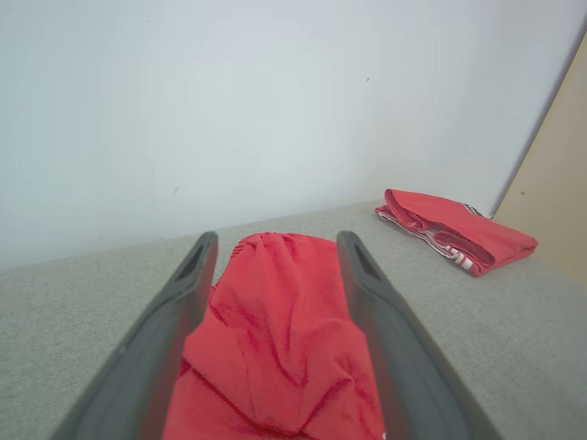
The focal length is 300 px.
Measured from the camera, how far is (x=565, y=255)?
111.5 centimetres

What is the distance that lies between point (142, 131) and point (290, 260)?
1.125 ft

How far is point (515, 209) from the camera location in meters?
1.251

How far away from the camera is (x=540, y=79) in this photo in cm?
99.8

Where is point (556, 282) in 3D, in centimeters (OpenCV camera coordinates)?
(37.9, 9.0, 43.6)

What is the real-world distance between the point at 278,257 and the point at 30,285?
232mm

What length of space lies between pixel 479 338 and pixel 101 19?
0.566 metres

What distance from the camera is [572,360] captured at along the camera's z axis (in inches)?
11.78

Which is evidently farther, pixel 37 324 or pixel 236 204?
pixel 236 204

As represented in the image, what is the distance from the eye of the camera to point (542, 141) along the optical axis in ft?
3.699

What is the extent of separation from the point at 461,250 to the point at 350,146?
0.359 m

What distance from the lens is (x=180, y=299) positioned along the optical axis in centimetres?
7.7

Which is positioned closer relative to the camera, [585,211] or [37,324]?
[37,324]

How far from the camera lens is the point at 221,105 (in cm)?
48.5

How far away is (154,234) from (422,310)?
1.450 ft

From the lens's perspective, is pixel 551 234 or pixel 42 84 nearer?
pixel 42 84

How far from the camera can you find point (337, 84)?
1.944 feet

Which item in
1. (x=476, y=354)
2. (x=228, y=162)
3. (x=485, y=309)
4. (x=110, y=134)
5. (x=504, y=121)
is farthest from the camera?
(x=504, y=121)

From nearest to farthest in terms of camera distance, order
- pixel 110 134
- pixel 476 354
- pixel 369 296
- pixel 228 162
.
1. pixel 369 296
2. pixel 476 354
3. pixel 110 134
4. pixel 228 162

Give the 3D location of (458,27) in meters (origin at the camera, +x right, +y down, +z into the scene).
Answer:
(0.375, -0.440, 0.702)

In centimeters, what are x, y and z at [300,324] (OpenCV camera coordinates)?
(0.4, 6.2, 17.4)

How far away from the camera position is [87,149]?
405 mm

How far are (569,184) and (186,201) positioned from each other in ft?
4.274
